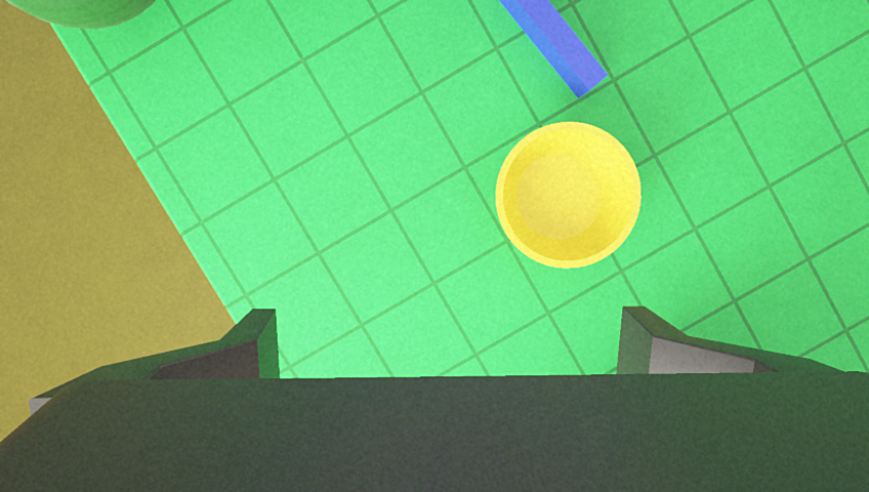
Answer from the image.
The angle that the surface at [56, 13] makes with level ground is 77 degrees.
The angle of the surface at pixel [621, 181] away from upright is 25 degrees.
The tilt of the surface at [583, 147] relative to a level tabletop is 63 degrees.
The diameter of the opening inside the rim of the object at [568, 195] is 0.051 metres.
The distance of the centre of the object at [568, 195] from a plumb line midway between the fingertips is 0.061 metres.
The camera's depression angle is 86 degrees.
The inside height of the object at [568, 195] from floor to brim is 0.016 metres.
